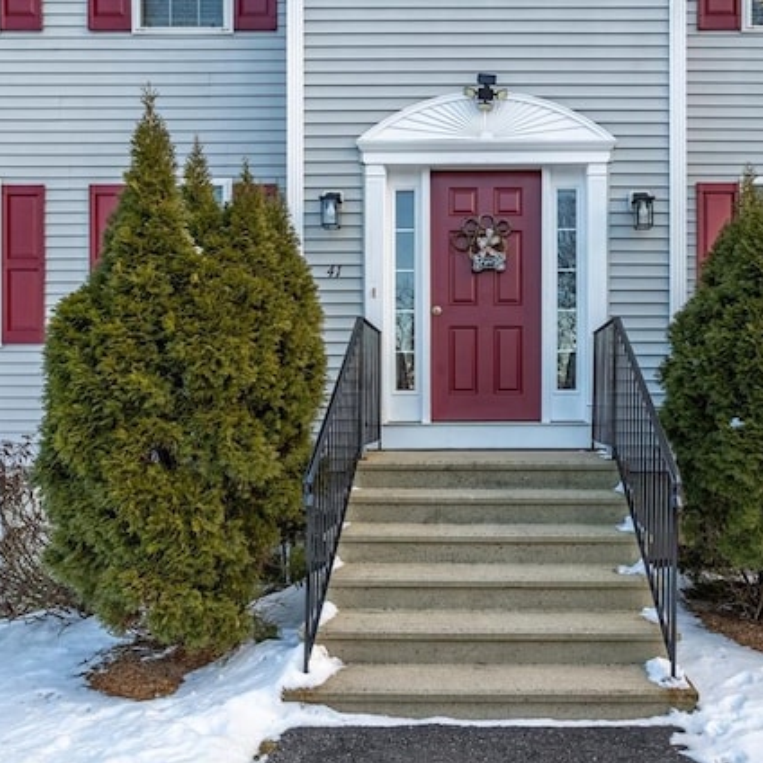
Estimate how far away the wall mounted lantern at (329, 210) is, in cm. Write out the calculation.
Edges: (330, 190), (330, 229)
Actual size ≈ 26.3 cm
Apparent size = 229 - 190 = 39 px
Focal length ≈ 820 px
Depth = focal length × actual size / apparent size = 820 × 26.3 / 39 = 553.0 cm
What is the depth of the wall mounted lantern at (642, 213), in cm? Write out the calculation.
Edges: (642, 191), (640, 230)
Actual size ≈ 26.8 cm
Apparent size = √((642 - 640)² + (230 - 191)²) = 39 px
Depth = focal length × actual size / apparent size = 820 × 26.8 / 39 = 563.5 cm
